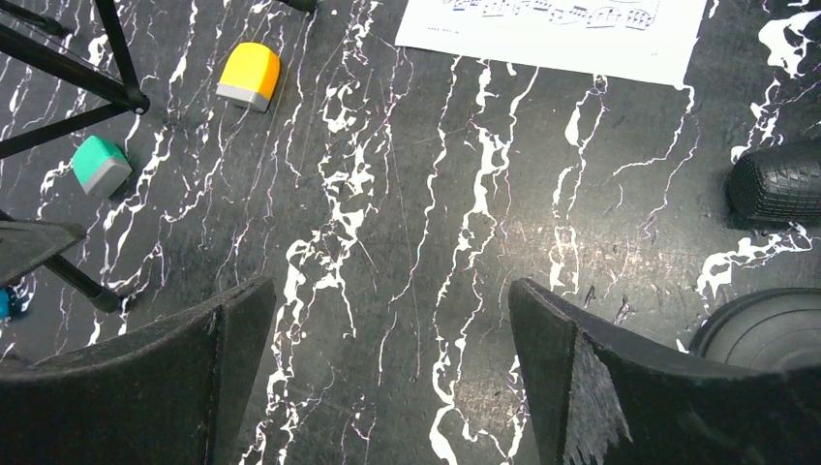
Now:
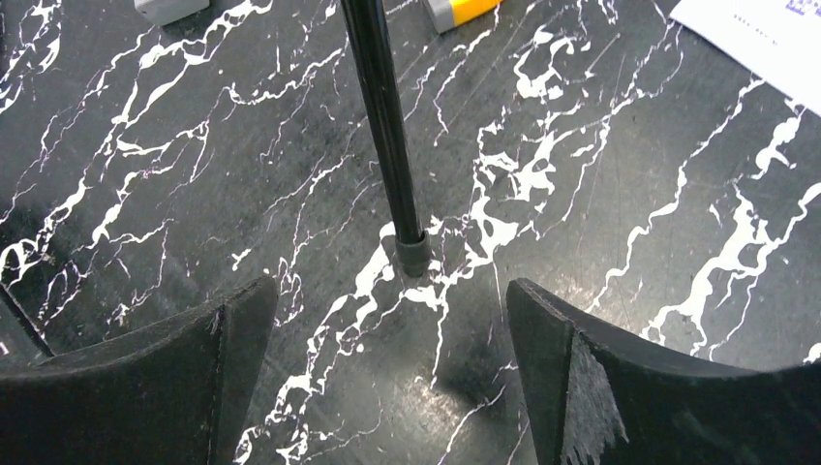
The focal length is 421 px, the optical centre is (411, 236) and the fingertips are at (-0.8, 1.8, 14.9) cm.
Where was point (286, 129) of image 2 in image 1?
[207, 223]
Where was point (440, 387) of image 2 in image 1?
[359, 333]
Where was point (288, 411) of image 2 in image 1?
[278, 399]
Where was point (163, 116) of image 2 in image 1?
[130, 253]
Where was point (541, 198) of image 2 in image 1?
[369, 186]
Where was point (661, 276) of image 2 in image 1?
[455, 197]
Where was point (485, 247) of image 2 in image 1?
[350, 233]
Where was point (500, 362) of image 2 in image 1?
[387, 298]
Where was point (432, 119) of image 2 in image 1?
[289, 172]
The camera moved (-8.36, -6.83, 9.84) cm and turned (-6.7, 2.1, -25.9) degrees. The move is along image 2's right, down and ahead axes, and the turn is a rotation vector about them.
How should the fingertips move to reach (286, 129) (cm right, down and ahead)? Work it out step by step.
Same point in image 1: (207, 223)
Lens distortion: small
Without the rotation = (207, 223) rotated by (6.7, -2.1, 25.9) degrees = (222, 79)
Shift in x = 222 - 286 = -64 px
Pixels from centre = 222 - 411 = -189 px
Depth = (focal length * move right - pixels from centre * move ahead) / shift = (421 * (-8.36) - (-189) * 9.84) / (-64) = (-3519.56 - (-1859.76)) / (-64) = -1659.8 / (-64) = 25.9 cm
Right of the camera = (x - centre x) * depth / focal length = (286 - 411) * 25.9 / 421 = -7.7 cm
Down from the camera = (y - centre y) * depth / focal length = (129 - 236) * 25.9 / 421 = -6.6 cm
Offset = (right, down, depth) - fingertips = (-7.7, -6.6, 25.9) - (-0.8, 1.8, 14.9) = (-6.9, -8.4, 11.0) cm
If I closed now, would that point be between the fingertips? no
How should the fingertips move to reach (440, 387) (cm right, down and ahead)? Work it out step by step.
Same point in image 1: (359, 333)
Lens distortion: small
Without the rotation = (359, 333) rotated by (6.7, -2.1, 25.9) degrees = (319, 249)
Shift in y = 249 - 387 = -138 px
Pixels from centre = 249 - 236 = 13 px
Depth = (focal length * move down - pixels from centre * move ahead) / shift = (421 * (-6.83) - 13 * 9.84) / (-138) = (-2875.43 - 127.92) / (-138) = -3003.35 / (-138) = 21.8 cm
Right of the camera = (x - centre x) * depth / focal length = (440 - 411) * 21.8 / 421 = 1.5 cm
Down from the camera = (y - centre y) * depth / focal length = (387 - 236) * 21.8 / 421 = 7.8 cm
Offset = (right, down, depth) - fingertips = (1.5, 7.8, 21.8) - (-0.8, 1.8, 14.9) = (2.3, 6.0, 6.9) cm
If I closed now, would that point be between the fingertips? no
